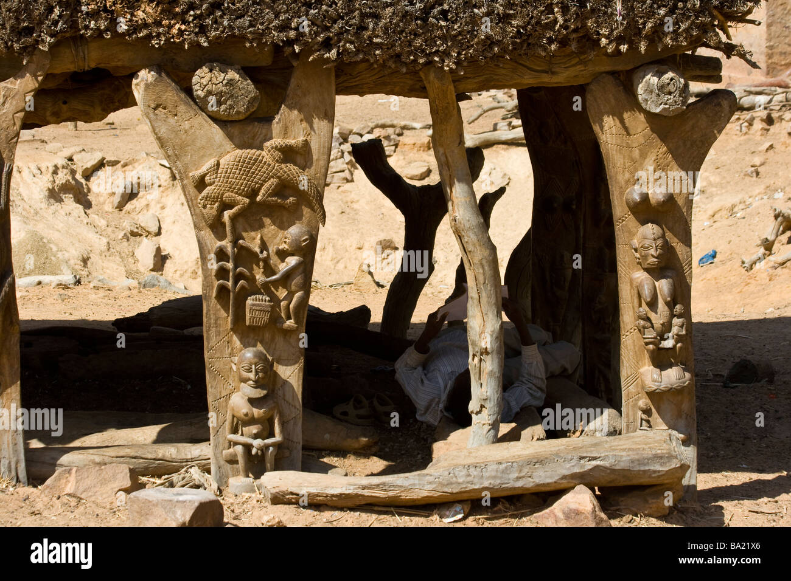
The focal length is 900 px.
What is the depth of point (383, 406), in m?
7.582
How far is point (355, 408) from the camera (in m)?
7.479
